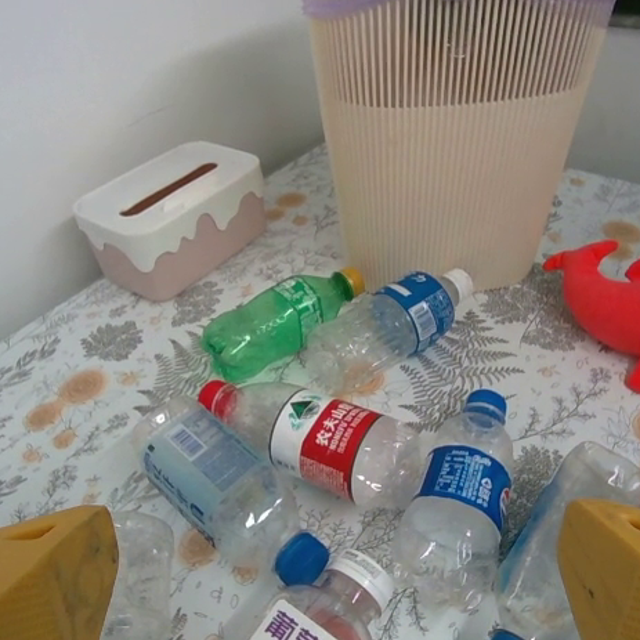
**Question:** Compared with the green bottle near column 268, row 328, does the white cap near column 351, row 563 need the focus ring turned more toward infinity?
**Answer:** no

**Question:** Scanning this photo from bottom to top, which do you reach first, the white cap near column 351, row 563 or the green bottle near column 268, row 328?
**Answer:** the white cap

